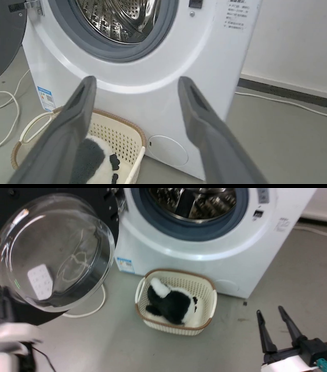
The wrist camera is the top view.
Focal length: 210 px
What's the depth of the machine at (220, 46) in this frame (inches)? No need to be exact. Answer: Roughly 14 inches
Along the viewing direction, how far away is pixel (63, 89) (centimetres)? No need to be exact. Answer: Roughly 60 centimetres
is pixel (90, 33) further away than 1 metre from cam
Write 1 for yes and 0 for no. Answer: 0
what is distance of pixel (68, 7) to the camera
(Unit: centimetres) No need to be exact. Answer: Roughly 49 centimetres
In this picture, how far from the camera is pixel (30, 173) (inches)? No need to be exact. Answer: Roughly 2 inches
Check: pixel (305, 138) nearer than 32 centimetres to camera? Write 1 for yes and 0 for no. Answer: 0
